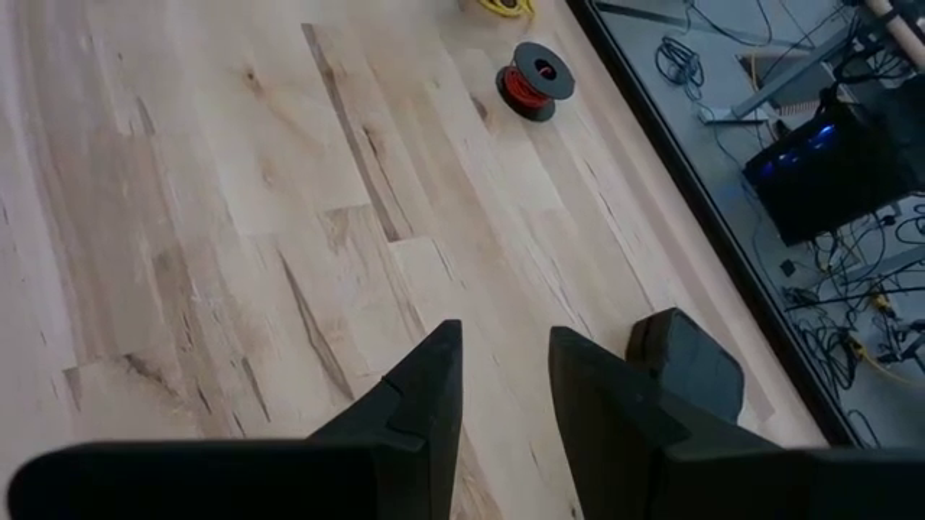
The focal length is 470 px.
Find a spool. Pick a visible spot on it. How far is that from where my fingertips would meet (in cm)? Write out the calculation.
Where the fingertips would meet: pixel (510, 343), depth: about 10.9 cm
Spool: pixel (535, 80), depth: about 42.0 cm
Forward = object depth - fingertip depth = 42.0 - 10.9 = 31.1 cm
Right of the fingertips: about 5.3 cm
Down from the fingertips: about -18.3 cm
Total distance = sqrt(forward^2 + right^2 + down^2) = sqrt(31.1^2 + 5.3^2 + (-18.3)^2) = 36.5 cm
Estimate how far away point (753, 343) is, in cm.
46.3
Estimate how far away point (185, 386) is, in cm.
22.9
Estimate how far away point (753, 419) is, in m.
0.412
